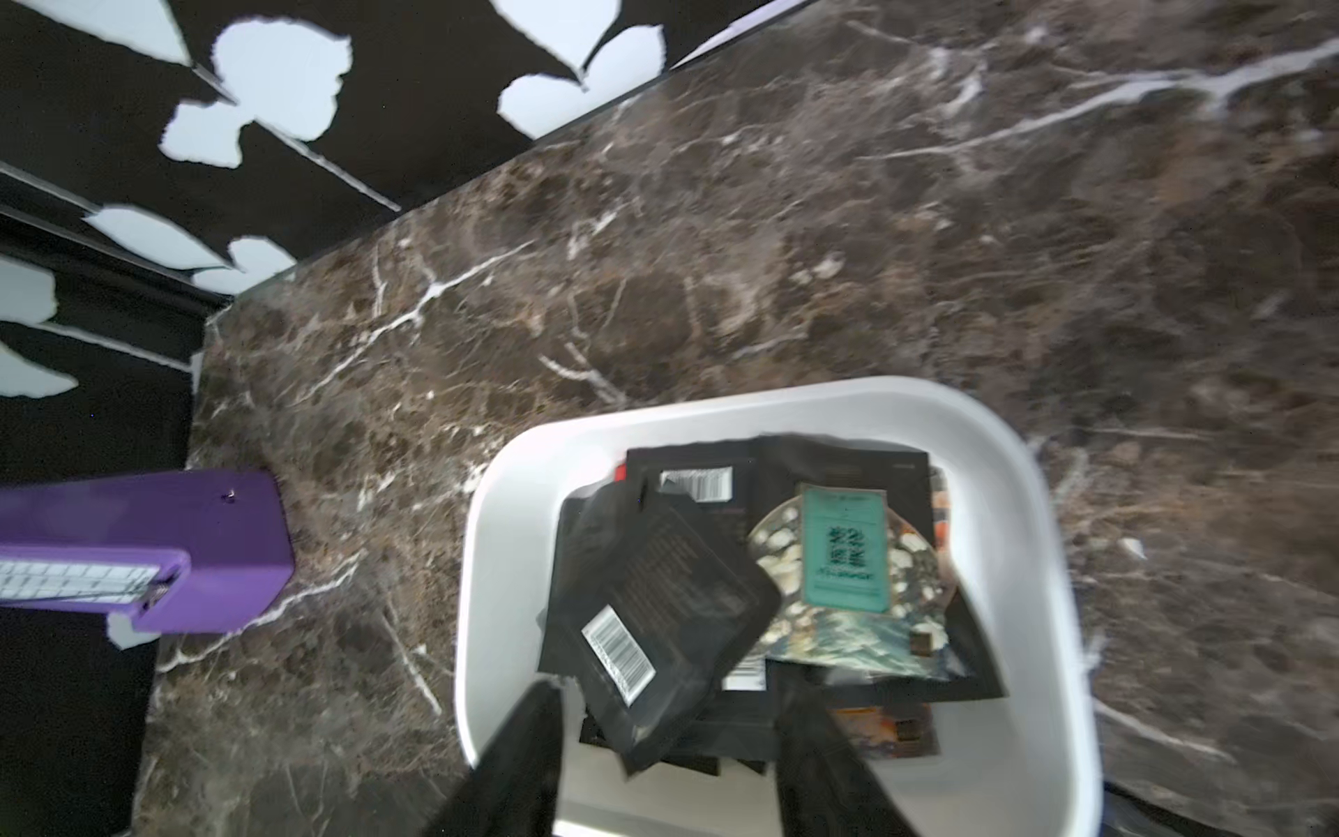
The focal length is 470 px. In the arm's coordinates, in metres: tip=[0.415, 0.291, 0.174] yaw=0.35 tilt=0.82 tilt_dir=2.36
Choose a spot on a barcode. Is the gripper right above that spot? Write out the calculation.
Barcode: pixel (607, 635)
Spot straight below the gripper: (772, 633)
Offset right in the picture ~ -0.072 m
Offset up in the picture ~ -0.005 m
Picture right, in the arm's axes = (cos(yaw), sin(yaw)) = (cos(0.35), sin(0.35)) = (0.939, 0.343)
Picture up, in the arm's axes = (-sin(yaw), cos(yaw)) = (-0.343, 0.939)
Move = offset right * picture right + offset up * picture up = -0.072 * (0.939, 0.343) + (-0.005) * (-0.343, 0.939) = (-0.066, -0.029) m
Goal = tip + move = (0.415, 0.291) + (-0.066, -0.029) = (0.349, 0.262) m
Distance to move = sqrt((-0.066)**2 + (-0.029)**2) = 0.072 m
Lined up (within 0.02 m)? 0.072 >= 0.02, so no
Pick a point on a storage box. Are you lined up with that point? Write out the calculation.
Storage box: pixel (1011, 780)
Spot straight below the gripper: (772, 633)
Offset right in the picture ~ 0.077 m
Offset up in the picture ~ -0.043 m
Picture right, in the arm's axes = (cos(yaw), sin(yaw)) = (cos(0.35), sin(0.35)) = (0.939, 0.343)
Picture up, in the arm's axes = (-sin(yaw), cos(yaw)) = (-0.343, 0.939)
Move = offset right * picture right + offset up * picture up = 0.077 * (0.939, 0.343) + (-0.043) * (-0.343, 0.939) = (0.087, -0.014) m
Goal = tip + move = (0.415, 0.291) + (0.087, -0.014) = (0.502, 0.277) m
Distance to move = sqrt(0.087**2 + (-0.014)**2) = 0.088 m
Lined up (within 0.02 m)? 0.088 >= 0.02, so no
